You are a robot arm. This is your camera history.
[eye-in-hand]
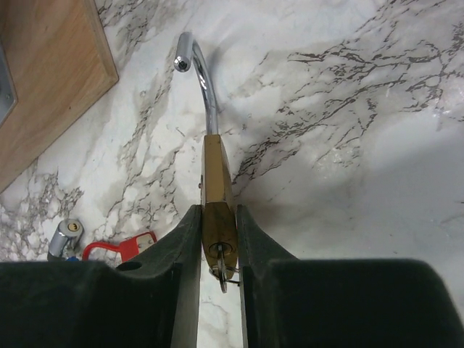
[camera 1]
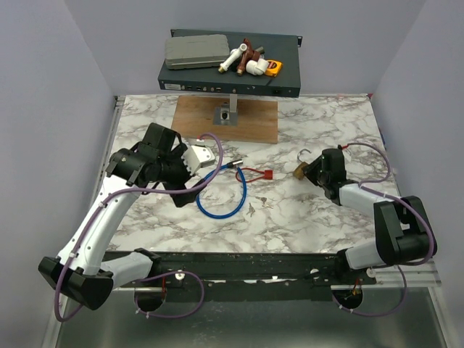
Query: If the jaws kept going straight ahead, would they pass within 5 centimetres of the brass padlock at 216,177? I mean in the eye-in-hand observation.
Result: yes
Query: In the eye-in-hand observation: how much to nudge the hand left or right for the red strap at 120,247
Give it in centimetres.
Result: left: 9.3 centimetres
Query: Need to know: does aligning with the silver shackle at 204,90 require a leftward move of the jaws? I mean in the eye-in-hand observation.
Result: yes
